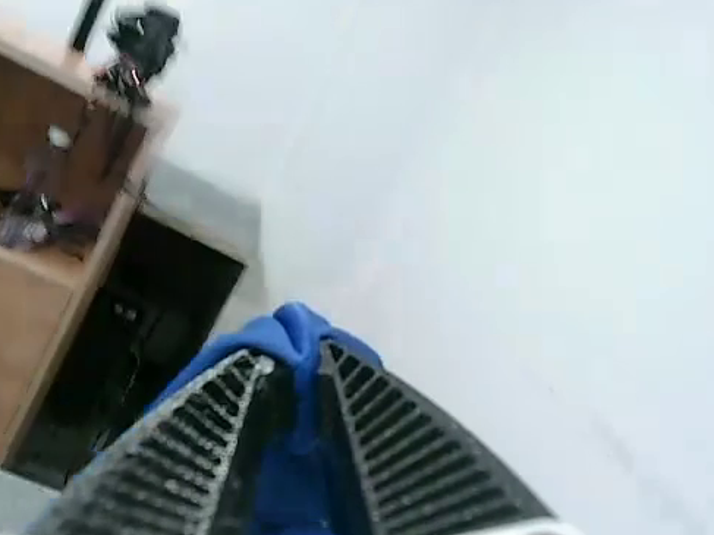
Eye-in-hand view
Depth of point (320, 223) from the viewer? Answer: I'd estimate 1738mm.
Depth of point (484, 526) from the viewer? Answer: I'd estimate 84mm.
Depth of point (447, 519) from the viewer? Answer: I'd estimate 85mm.
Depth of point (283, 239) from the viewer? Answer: I'd estimate 1748mm.
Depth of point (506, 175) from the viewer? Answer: I'd estimate 1141mm.
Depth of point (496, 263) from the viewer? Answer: I'd estimate 1066mm.
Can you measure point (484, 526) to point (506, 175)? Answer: That's roughly 1100mm.
